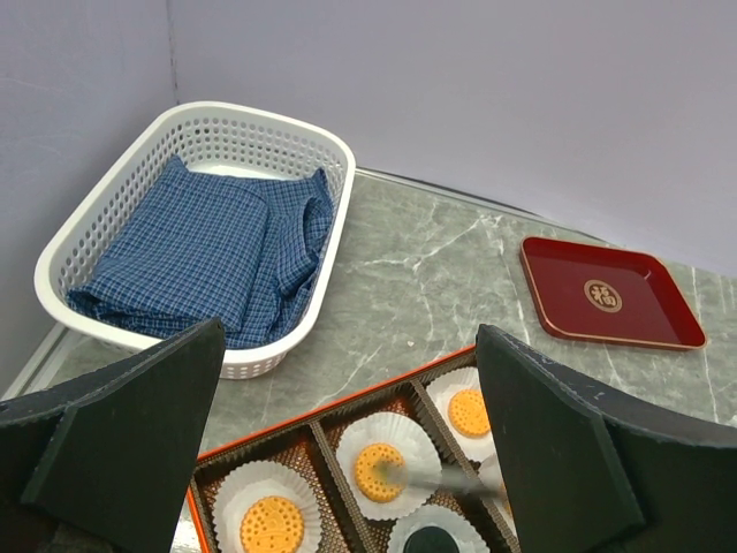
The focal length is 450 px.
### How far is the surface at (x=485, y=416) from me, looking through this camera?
45.1cm.

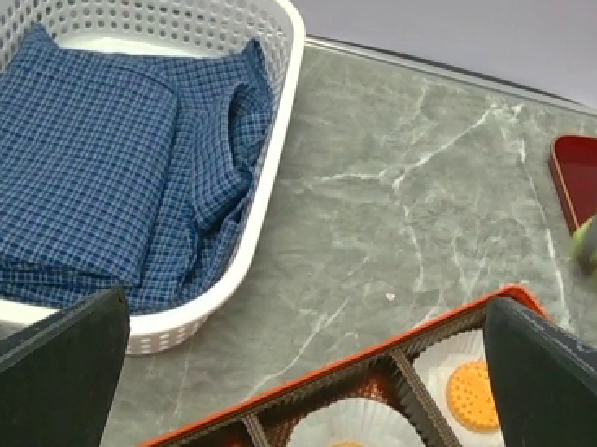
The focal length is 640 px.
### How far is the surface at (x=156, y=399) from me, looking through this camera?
41.2cm.

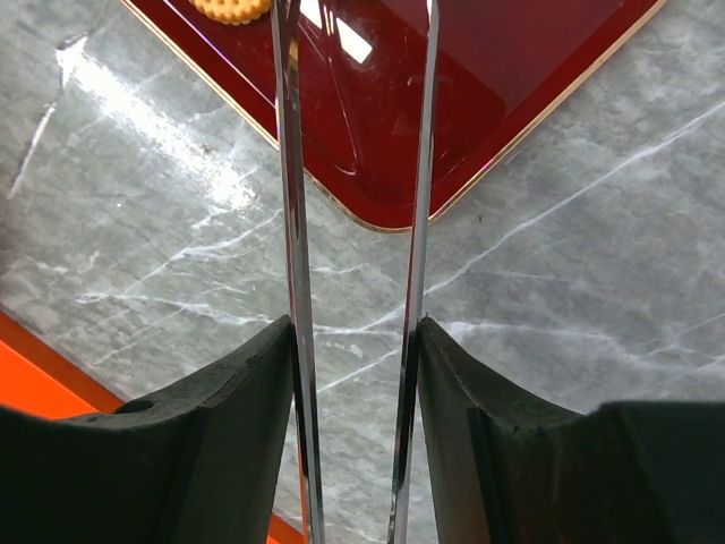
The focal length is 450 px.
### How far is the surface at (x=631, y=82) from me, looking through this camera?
18.9cm.

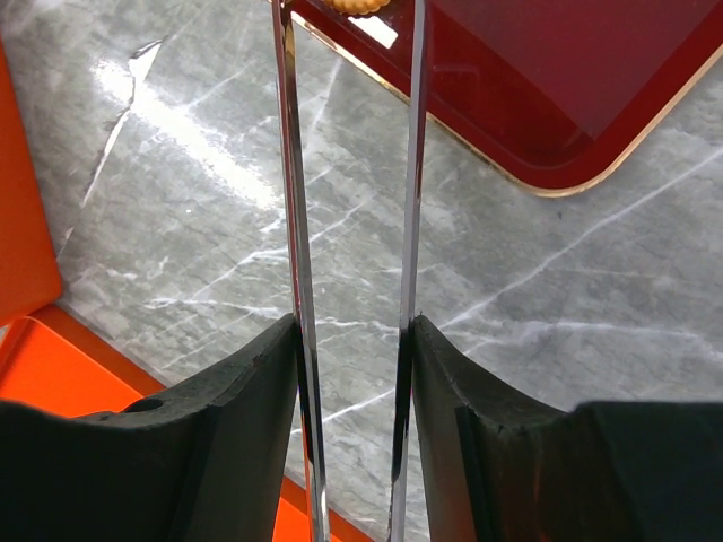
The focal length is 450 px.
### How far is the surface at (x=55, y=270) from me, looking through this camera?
25.6cm.

